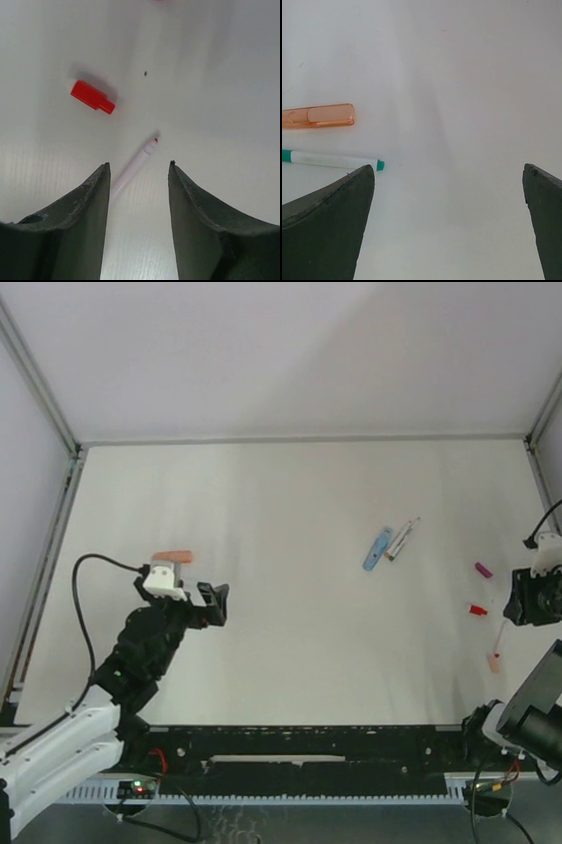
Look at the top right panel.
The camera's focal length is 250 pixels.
Question: In this image, how far are the gripper's fingertips from the teal pen @ (319, 158)?
A: 18 cm B: 67 cm C: 129 cm D: 34 cm
Answer: A: 18 cm

